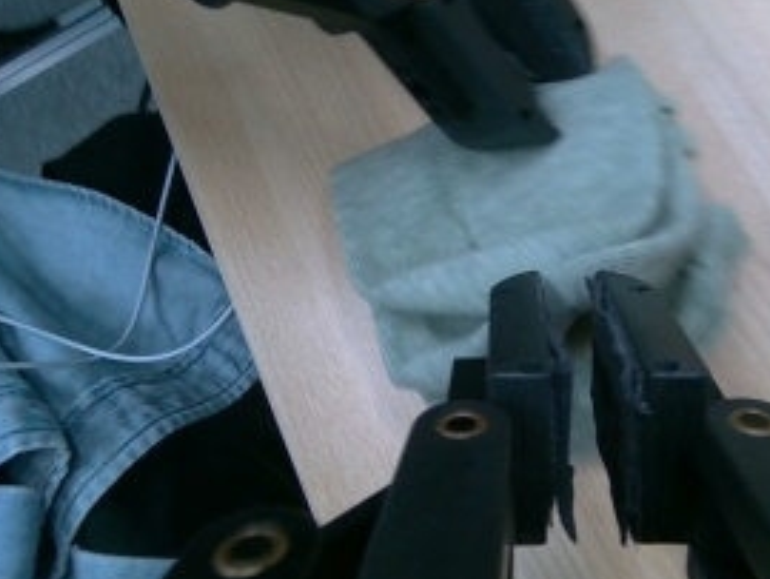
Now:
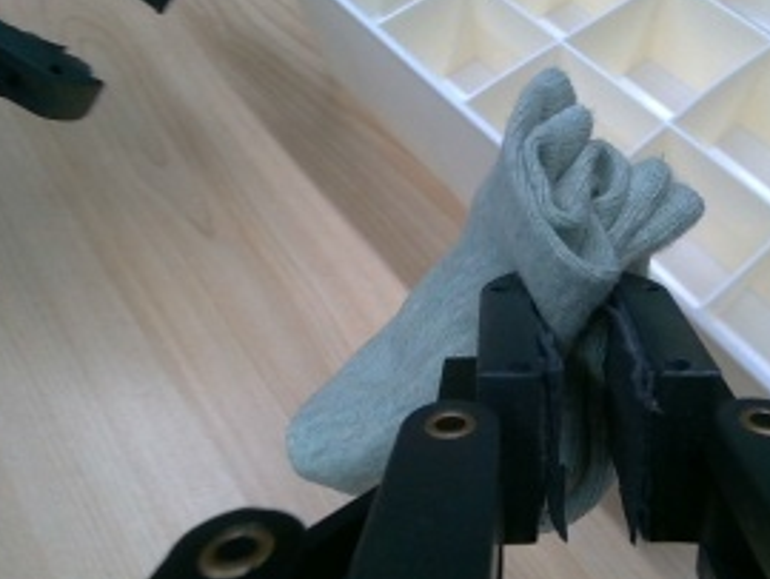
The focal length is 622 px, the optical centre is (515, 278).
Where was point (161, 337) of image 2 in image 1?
hidden
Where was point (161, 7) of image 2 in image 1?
out of view
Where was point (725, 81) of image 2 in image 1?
out of view
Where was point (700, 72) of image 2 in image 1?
out of view
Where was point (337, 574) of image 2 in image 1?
on the gripper
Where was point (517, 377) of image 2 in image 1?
on the gripper
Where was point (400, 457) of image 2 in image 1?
on the gripper
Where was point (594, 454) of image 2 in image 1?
moved
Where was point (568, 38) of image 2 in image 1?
out of view
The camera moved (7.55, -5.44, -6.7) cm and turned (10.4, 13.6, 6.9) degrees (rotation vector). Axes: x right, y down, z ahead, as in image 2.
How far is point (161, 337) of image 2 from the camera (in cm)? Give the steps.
Same point in image 1: hidden, so can't triangulate
Estimated depth ≈ 24.5 cm
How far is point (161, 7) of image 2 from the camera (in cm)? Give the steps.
Same point in image 1: out of view, so can't triangulate
Estimated depth ≈ 23.3 cm
